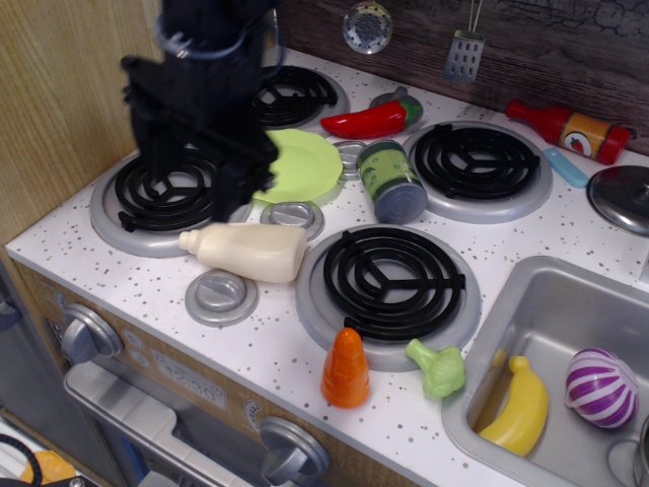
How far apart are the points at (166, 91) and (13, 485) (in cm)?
19.2
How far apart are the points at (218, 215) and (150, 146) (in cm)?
5.5
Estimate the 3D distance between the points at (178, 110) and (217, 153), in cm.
3.0
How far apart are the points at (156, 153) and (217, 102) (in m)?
0.072
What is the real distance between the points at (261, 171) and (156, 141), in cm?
7.5
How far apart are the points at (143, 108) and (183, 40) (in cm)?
6.7
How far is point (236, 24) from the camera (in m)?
0.272
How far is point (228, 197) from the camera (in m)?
0.332
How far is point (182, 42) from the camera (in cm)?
27.7
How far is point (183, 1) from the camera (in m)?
0.265
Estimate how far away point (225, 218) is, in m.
0.350
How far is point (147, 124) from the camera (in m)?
0.337
